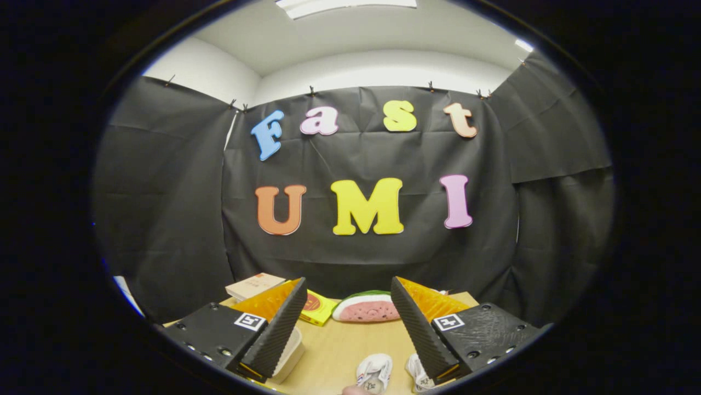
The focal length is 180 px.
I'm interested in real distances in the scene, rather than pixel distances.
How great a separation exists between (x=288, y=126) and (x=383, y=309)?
4.015 feet

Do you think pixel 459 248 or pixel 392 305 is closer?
pixel 392 305

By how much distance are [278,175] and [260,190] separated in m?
0.155

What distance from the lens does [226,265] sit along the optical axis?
87.2cm

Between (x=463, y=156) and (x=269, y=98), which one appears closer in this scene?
(x=463, y=156)

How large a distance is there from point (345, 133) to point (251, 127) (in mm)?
736

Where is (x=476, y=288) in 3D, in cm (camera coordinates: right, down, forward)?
(70.1, 58.9, 71.2)

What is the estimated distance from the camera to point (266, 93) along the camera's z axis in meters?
1.196

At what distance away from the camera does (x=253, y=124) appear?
1.021m

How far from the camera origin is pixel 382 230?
84.4cm

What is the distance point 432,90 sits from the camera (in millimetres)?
879

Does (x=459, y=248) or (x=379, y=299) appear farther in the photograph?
(x=459, y=248)

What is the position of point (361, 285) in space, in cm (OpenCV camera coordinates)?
(2.9, 50.7, 82.1)

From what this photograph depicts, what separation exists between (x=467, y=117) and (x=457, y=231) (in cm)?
79.3

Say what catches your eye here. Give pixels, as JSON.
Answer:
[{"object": "storage box", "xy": [289, 354]}, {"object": "table", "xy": [339, 345]}]

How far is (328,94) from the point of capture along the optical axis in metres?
0.977

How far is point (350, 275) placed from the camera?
32.89 inches

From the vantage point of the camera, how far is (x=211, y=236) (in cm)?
82.0
